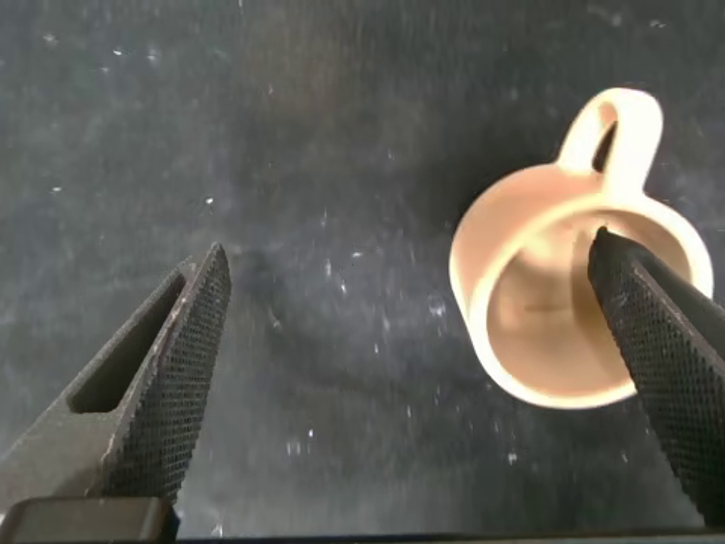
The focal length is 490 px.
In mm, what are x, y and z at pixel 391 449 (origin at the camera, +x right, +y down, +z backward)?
(10, 61, -168)

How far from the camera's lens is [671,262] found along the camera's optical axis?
11.2 centimetres

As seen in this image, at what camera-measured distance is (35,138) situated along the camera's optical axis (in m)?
0.13

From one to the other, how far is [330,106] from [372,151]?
0.63 inches

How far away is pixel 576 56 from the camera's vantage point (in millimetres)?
122

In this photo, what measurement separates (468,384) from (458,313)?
0.086ft

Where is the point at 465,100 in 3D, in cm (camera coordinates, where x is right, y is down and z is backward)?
(2.7, -4.5, -12.6)

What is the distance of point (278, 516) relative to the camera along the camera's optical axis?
0.18 meters

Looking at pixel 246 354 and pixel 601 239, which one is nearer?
pixel 601 239

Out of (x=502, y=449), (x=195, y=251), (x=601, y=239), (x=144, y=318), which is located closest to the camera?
(x=144, y=318)

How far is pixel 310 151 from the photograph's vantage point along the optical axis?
0.13m

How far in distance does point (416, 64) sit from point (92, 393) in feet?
0.34

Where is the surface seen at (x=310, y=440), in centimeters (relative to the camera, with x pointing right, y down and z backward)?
(-1.8, 5.7, -16.6)

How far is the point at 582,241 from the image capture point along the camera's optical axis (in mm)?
129

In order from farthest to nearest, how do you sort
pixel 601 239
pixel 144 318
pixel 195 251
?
pixel 195 251, pixel 601 239, pixel 144 318

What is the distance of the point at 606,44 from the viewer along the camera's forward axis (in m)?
0.12

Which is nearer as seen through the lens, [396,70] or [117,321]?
[396,70]

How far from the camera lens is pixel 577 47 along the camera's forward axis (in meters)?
0.12

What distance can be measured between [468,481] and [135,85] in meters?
0.16

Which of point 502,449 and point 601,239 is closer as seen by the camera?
point 601,239

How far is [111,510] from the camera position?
0.06 meters

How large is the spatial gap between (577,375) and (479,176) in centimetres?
5.8
